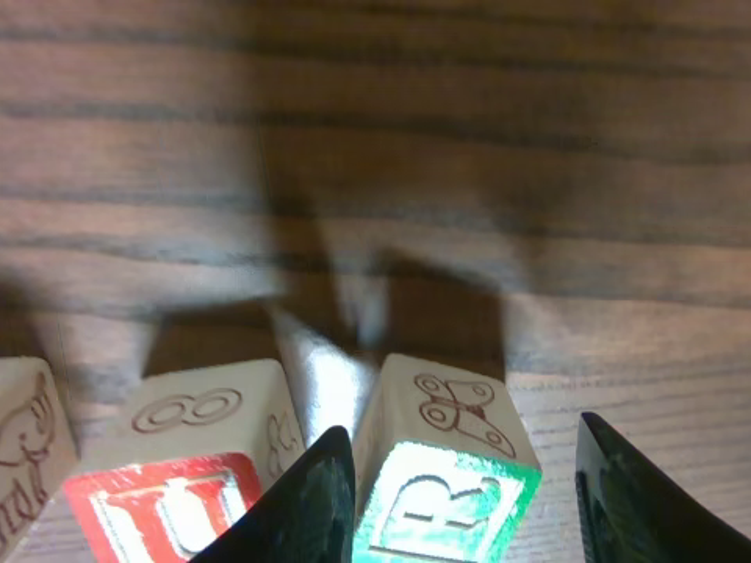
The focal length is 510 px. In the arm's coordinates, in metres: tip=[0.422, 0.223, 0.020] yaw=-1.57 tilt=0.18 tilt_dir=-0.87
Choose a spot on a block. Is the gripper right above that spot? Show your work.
Block: pixel (448, 466)
Going straight down, the gripper lands at: (450, 465)
Gap right in the picture ≈ -0.002 m
Gap up in the picture ≈ 0.004 m
Picture right, in the arm's axes = (cos(yaw), sin(yaw)) = (cos(-1.57), sin(-1.57)) = (0.001, -1.000)
Picture up, in the arm's axes = (-sin(yaw), cos(yaw)) = (1.000, 0.001)
Move = gap right · picture right + gap up · picture up = -0.002 · (0.001, -1.000) + 0.004 · (1.000, 0.001) = (0.004, 0.002) m
New position = tip + move = (0.422, 0.223) + (0.004, 0.002) = (0.426, 0.225) m
Distance to move = √(0.004² + 0.002²) = 0.004 m
Lined up (within 0.02 m)? 0.004 < 0.02, so yes
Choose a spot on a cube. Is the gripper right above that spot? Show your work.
Cube: pixel (16, 459)
Going straight down, the gripper lands at: (450, 465)
Gap right in the picture ≈ -0.080 m
Gap up in the picture ≈ 0.002 m
Picture right, in the arm's axes = (cos(yaw), sin(yaw)) = (cos(-1.57), sin(-1.57)) = (0.001, -1.000)
Picture up, in the arm's axes = (-sin(yaw), cos(yaw)) = (1.000, 0.001)
Move = gap right · picture right + gap up · picture up = -0.080 · (0.001, -1.000) + 0.002 · (1.000, 0.001) = (0.002, 0.080) m
New position = tip + move = (0.422, 0.223) + (0.002, 0.080) = (0.424, 0.303) m
Distance to move = √(0.002² + 0.080²) = 0.080 m
Lined up (within 0.02 m)? 0.080 ≥ 0.02, so no
